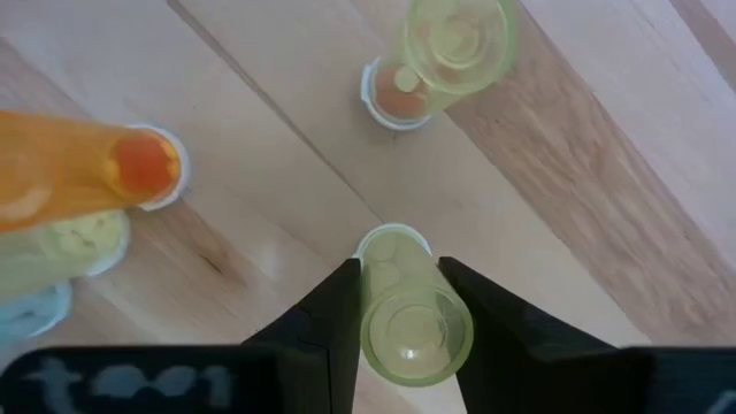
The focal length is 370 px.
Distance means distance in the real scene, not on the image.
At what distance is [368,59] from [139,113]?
7.9 centimetres

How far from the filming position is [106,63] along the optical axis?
12.0cm

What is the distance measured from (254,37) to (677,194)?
17.2cm

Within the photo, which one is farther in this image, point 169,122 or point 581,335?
point 169,122

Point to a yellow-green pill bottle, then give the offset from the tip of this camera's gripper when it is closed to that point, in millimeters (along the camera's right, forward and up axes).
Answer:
[403, 311], offset (-4, -36, -1)

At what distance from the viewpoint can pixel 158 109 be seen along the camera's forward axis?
0.403 feet

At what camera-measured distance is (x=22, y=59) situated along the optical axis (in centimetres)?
11.7

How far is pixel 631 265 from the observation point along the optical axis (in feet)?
0.490

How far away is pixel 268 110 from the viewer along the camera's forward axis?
12.7 centimetres

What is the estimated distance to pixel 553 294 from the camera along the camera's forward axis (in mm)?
147

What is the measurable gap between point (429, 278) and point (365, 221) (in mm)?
59

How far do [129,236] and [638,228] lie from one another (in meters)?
0.191

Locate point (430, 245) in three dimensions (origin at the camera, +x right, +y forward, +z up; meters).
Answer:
(0.022, 0.139, -0.013)

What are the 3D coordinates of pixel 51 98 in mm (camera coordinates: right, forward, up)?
(-103, 119, 36)

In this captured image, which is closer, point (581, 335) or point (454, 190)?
point (581, 335)

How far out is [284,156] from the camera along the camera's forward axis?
0.424 feet

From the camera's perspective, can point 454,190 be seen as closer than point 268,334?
No

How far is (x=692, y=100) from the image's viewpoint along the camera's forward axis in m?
0.143
